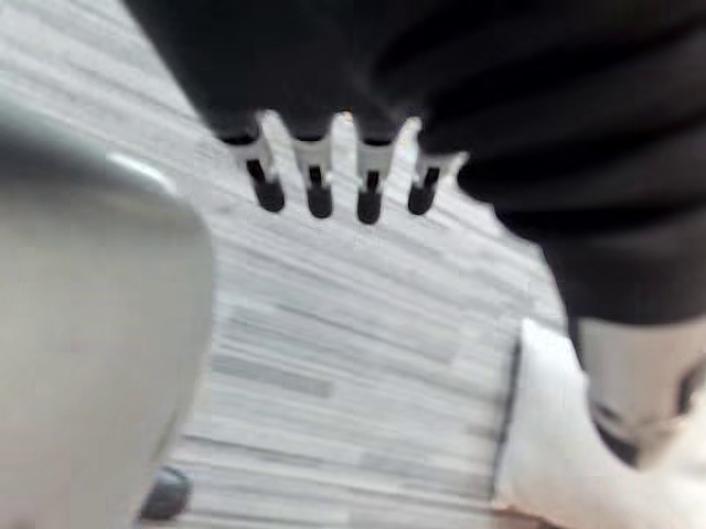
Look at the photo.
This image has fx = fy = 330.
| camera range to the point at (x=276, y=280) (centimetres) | 64 |
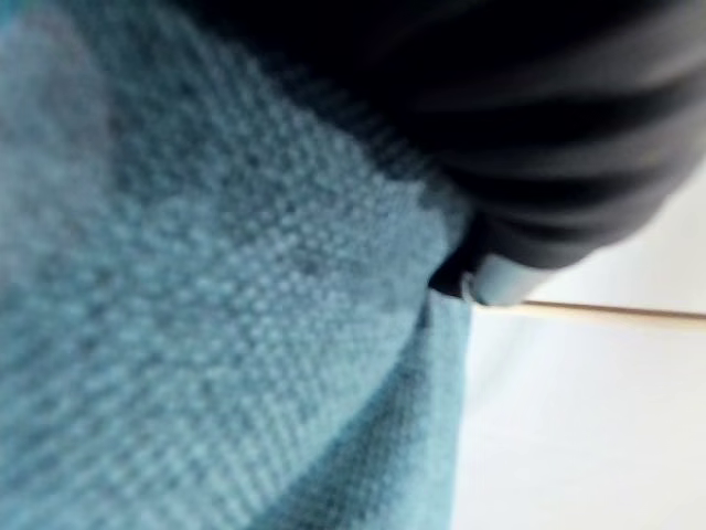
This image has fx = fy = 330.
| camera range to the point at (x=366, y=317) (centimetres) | 7 |
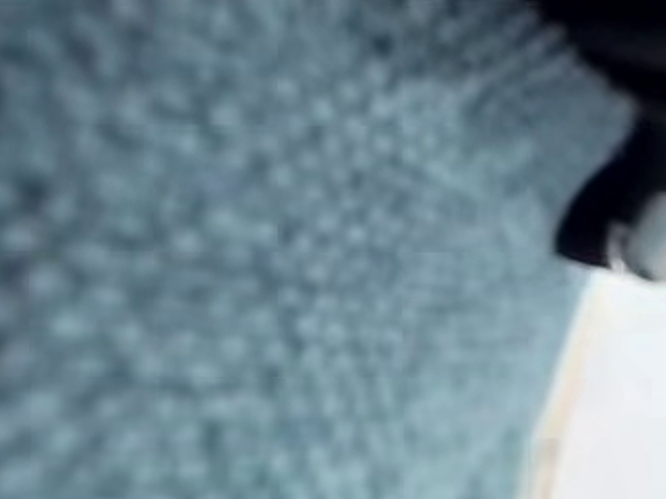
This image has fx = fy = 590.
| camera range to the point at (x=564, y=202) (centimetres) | 8 |
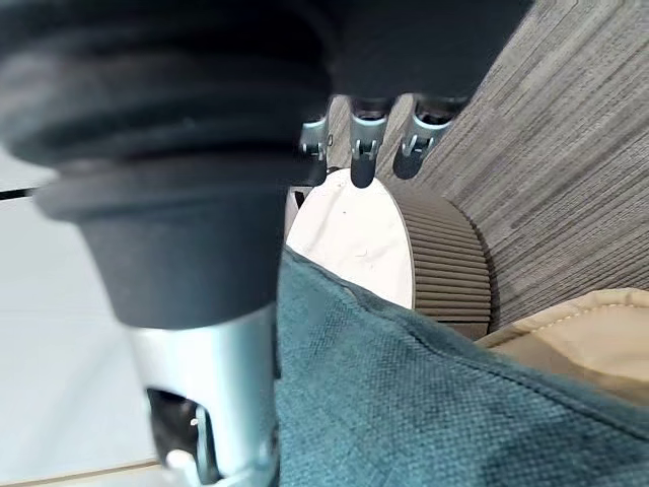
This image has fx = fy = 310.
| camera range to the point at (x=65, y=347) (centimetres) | 77 |
